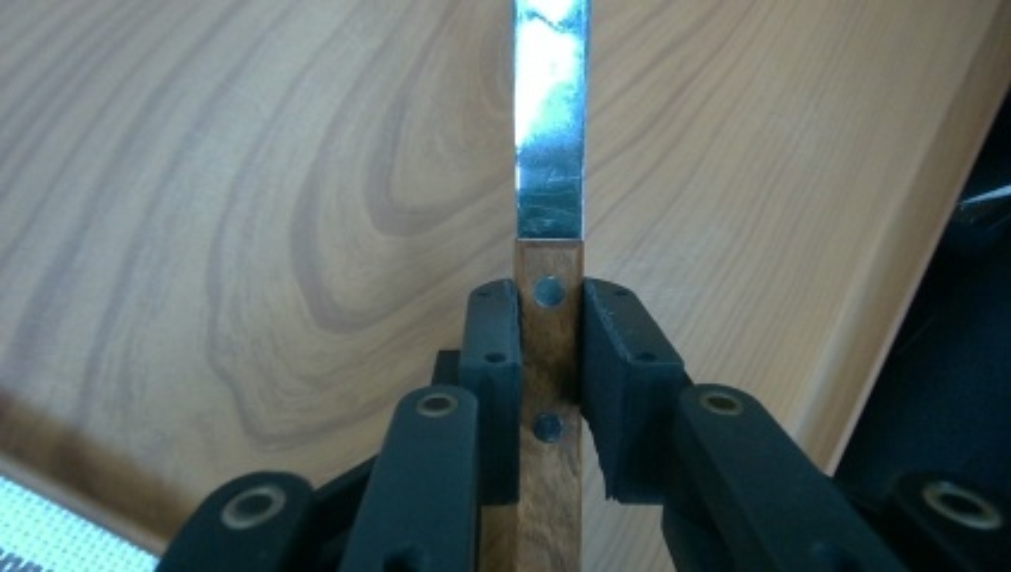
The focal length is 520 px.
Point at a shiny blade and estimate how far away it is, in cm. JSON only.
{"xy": [549, 132], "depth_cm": 9.0}
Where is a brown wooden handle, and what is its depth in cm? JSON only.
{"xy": [549, 358], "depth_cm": 9.4}
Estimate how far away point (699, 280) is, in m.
0.156
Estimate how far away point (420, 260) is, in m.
0.128
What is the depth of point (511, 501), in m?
0.076
